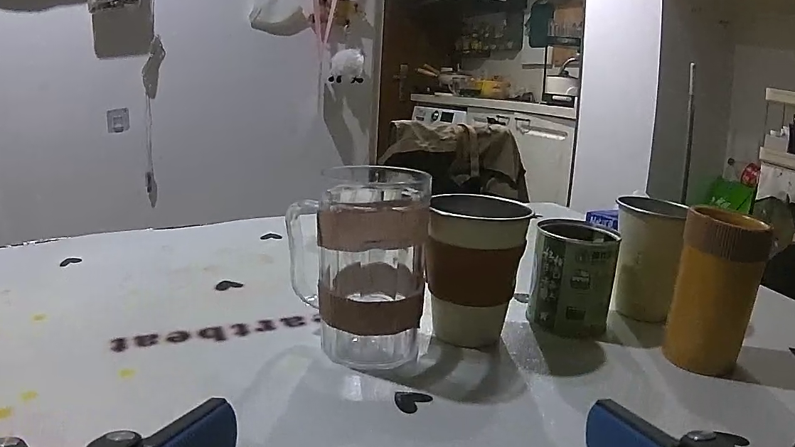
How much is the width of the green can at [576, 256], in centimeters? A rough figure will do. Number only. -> 7
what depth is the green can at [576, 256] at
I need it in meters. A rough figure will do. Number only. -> 0.39
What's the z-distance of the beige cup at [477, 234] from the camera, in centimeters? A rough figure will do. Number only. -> 35
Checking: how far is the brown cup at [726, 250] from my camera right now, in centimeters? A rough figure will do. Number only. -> 32
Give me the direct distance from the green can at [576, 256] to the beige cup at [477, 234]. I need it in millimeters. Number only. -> 92
